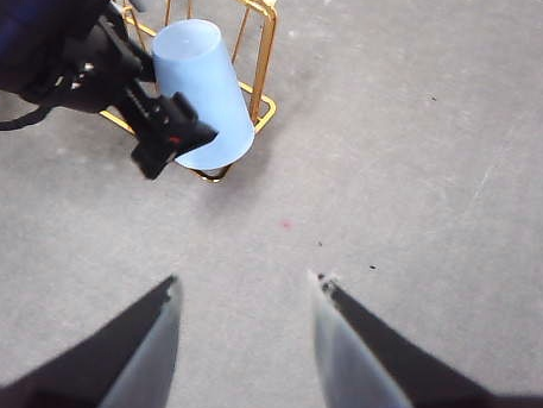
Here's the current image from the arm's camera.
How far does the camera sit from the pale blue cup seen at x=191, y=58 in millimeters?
Somewhere near 385 millimetres.
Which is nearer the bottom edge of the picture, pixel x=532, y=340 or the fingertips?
Pixel x=532, y=340 is nearer the bottom of the picture than the fingertips.
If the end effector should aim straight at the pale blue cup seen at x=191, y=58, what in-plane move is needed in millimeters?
Adjust 45 millimetres left and 18 millimetres up.
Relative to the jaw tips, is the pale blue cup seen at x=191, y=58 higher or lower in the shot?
In the shot, the pale blue cup seen at x=191, y=58 appears higher than the jaw tips.
